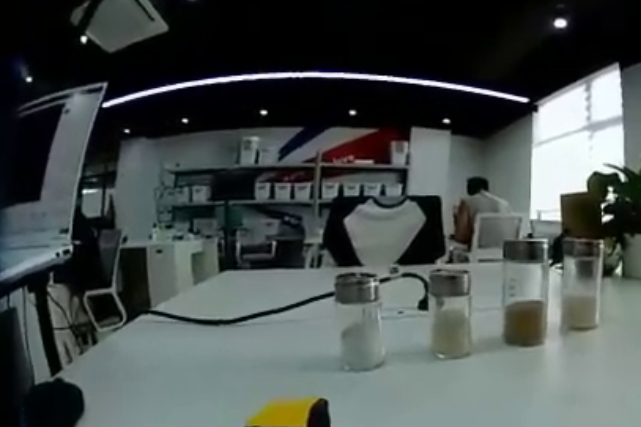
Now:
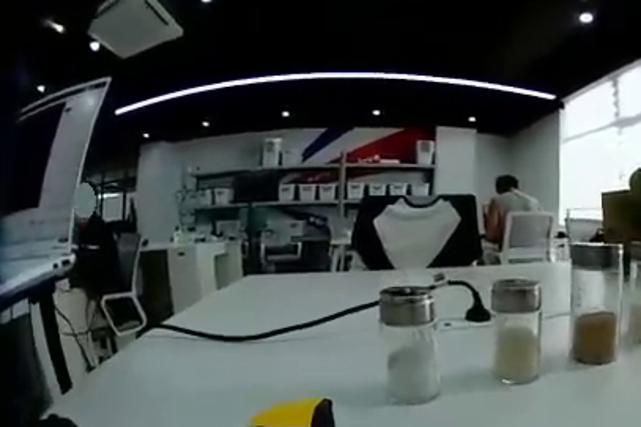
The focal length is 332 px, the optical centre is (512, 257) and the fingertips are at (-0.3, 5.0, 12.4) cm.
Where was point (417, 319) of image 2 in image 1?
[364, 298]
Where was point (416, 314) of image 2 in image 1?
[363, 294]
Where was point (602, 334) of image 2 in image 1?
[531, 319]
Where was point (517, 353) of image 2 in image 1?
[450, 332]
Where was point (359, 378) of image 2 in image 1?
[320, 353]
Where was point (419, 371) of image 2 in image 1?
[365, 343]
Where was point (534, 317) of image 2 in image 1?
[465, 301]
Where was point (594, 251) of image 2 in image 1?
[523, 245]
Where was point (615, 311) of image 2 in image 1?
[543, 299]
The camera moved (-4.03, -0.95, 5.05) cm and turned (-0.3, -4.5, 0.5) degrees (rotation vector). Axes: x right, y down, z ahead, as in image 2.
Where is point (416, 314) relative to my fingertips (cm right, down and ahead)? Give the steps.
Same point in image 1: (363, 294)
Lens distortion: too large to triangulate
Estimated depth ≈ 23.3 cm
Right of the camera ≈ -7.0 cm
Down from the camera ≈ 4.1 cm
From the fingertips = (right, down, depth) − fingertips = (-7.0, 4.1, 23.3) − (-0.3, 5.0, 12.4) = (-6.7, -0.9, 10.9) cm
Would closing now pinch that exact spot? no
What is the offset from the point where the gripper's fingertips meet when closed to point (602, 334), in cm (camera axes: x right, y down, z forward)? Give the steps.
Same point in image 1: (531, 319)
Lens distortion: too large to triangulate
Estimated depth ≈ 31.9 cm
Right of the camera ≈ 9.1 cm
Down from the camera ≈ 7.8 cm
From the fingertips = (right, down, depth) − fingertips = (9.1, 7.8, 31.9) − (-0.3, 5.0, 12.4) = (9.4, 2.8, 19.5) cm
Would closing now pinch that exact spot? no
